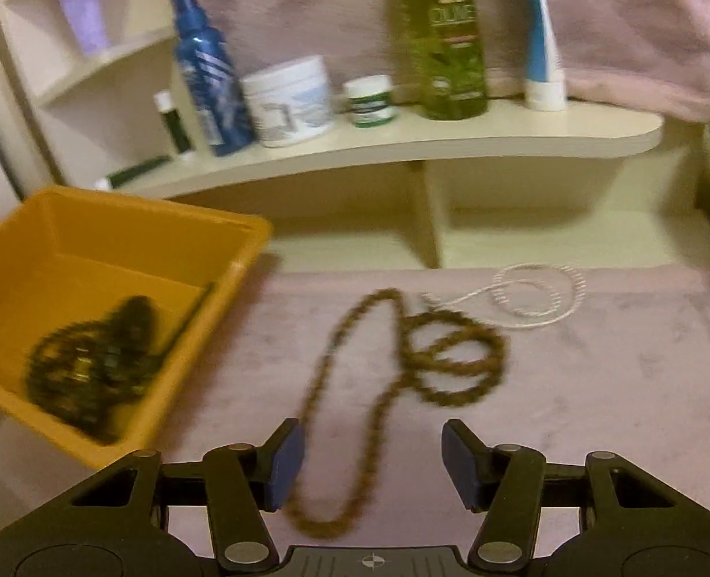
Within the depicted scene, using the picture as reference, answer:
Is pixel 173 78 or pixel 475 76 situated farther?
pixel 173 78

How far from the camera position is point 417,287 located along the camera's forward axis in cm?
29.4

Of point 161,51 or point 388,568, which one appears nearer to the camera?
point 388,568

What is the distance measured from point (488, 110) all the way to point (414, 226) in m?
0.13

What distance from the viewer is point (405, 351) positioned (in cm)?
25.0

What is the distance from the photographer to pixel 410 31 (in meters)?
0.24

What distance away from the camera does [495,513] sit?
6.3 cm

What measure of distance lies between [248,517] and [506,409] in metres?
0.17

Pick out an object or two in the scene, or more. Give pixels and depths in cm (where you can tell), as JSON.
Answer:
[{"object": "white jar", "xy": [290, 98], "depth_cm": 28.2}, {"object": "pink cloth", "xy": [632, 364], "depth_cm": 19.8}, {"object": "small green-label jar", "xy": [370, 98], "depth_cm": 28.1}, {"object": "brown bead necklace", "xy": [431, 353]}, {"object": "cream shelf", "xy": [431, 139], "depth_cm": 24.9}, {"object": "white bead strand", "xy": [540, 289]}]

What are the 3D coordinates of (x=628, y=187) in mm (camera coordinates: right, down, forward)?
(230, -92, 306)

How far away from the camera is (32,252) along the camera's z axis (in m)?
0.34

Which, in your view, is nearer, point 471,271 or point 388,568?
point 388,568

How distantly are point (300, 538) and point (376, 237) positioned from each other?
25.4 centimetres

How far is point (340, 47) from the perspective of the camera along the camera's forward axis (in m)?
0.30

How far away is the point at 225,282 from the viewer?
0.27 metres

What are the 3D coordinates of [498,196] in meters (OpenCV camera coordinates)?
(0.124, -0.082, 0.355)

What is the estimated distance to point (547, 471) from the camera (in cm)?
7.7

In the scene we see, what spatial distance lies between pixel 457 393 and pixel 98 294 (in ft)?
1.04
